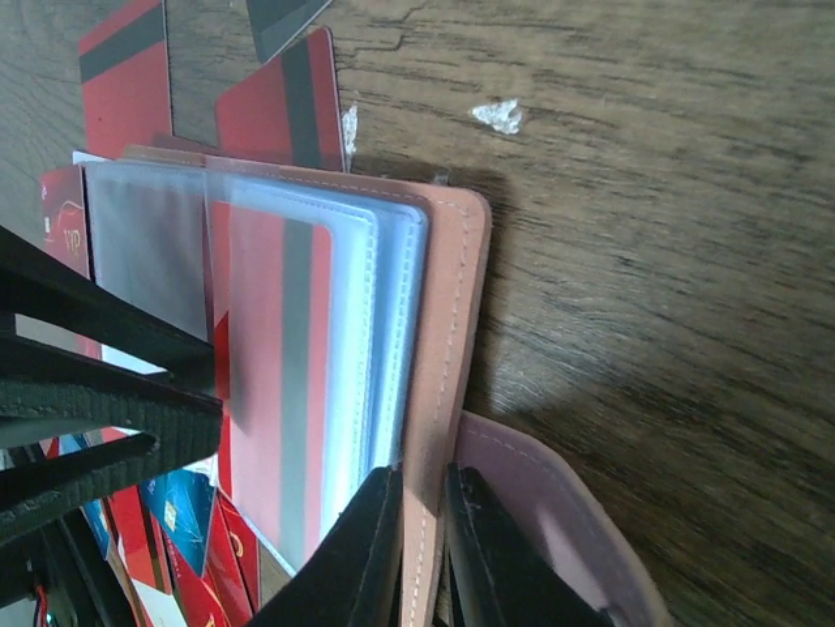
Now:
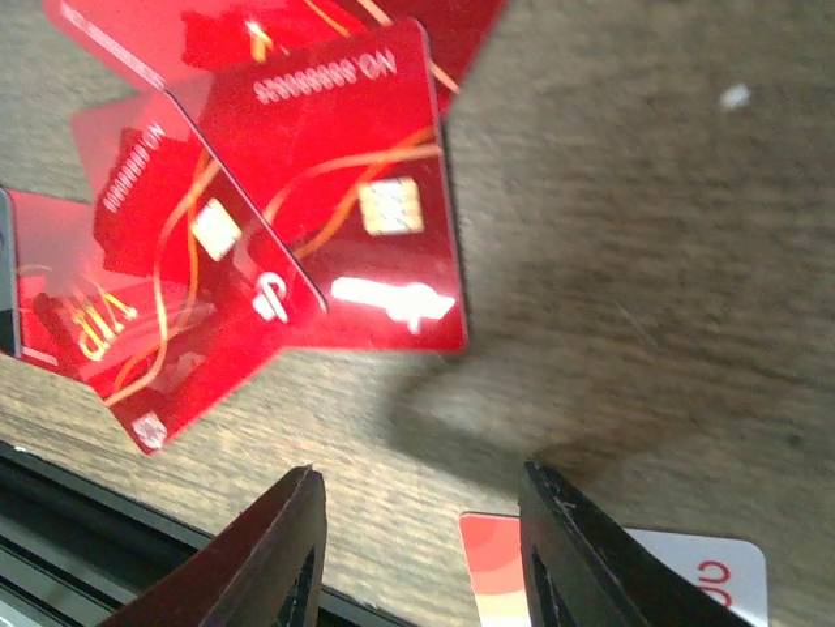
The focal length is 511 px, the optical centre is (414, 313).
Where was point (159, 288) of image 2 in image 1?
out of view
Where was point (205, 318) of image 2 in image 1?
out of view
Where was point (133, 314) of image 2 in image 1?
out of view
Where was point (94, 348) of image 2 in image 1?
out of view
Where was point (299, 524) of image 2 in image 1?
on the gripper
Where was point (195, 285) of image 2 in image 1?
out of view
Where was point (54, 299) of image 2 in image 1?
out of view
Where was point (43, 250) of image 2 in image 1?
out of view
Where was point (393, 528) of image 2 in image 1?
out of view
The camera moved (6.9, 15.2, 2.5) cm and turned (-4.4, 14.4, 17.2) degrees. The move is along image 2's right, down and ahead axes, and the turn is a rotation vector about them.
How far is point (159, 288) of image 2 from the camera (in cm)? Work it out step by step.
Match in image 1: out of view, so can't triangulate
Depth by eye ~ 11.6 cm
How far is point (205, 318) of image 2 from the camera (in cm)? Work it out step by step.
Match in image 1: out of view, so can't triangulate
Depth by eye ~ 11.4 cm
